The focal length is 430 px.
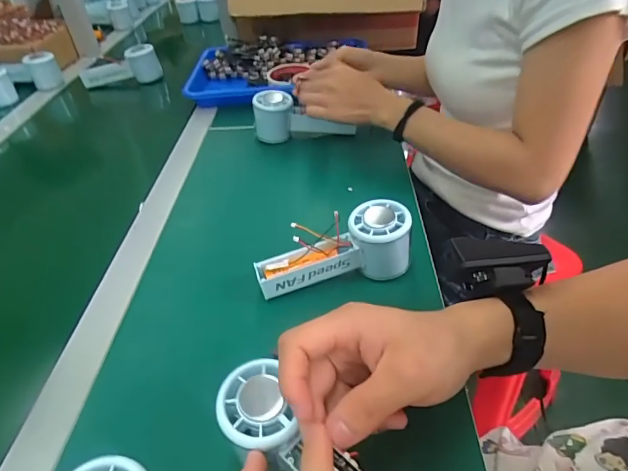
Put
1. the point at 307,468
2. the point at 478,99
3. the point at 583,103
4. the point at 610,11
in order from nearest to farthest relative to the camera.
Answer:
the point at 307,468, the point at 610,11, the point at 583,103, the point at 478,99

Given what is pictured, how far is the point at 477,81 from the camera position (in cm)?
53.5

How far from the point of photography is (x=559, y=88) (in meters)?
0.447

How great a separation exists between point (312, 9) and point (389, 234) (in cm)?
73.9

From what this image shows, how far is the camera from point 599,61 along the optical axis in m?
0.428

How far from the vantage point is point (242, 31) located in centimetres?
91.2

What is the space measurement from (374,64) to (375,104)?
12.9cm

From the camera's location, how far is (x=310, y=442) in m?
0.229

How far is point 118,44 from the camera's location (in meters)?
1.168

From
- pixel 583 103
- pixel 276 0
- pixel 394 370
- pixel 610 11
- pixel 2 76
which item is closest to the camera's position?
pixel 394 370

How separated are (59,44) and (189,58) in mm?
366

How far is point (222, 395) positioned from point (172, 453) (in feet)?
0.959

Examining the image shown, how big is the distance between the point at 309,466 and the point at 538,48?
443 mm

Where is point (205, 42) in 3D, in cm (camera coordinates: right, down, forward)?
(-29.3, -52.3, 117.5)

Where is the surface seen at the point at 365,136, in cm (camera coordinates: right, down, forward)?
(7.8, -15.0, 65.4)

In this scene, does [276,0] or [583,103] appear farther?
[276,0]

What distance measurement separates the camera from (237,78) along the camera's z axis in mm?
827

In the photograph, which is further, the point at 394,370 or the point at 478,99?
the point at 478,99

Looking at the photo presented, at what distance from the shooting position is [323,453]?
0.739 feet

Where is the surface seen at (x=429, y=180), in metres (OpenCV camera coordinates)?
(0.179, -0.085, 0.672)

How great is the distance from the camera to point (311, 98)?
0.555 m

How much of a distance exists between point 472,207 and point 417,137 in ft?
0.486

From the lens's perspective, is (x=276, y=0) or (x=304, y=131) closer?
(x=304, y=131)
